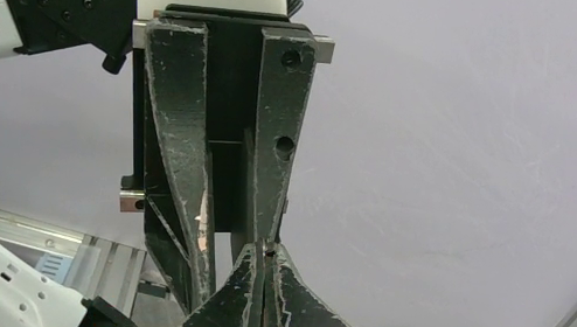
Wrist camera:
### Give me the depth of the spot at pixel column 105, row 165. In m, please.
0.661

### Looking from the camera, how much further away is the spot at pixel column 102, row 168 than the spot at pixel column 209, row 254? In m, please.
0.488

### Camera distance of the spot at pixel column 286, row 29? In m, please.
0.193

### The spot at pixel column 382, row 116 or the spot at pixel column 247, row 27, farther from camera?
spot at pixel column 382, row 116

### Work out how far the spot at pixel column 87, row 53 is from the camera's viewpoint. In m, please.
0.597

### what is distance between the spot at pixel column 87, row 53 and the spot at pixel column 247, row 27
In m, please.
0.470

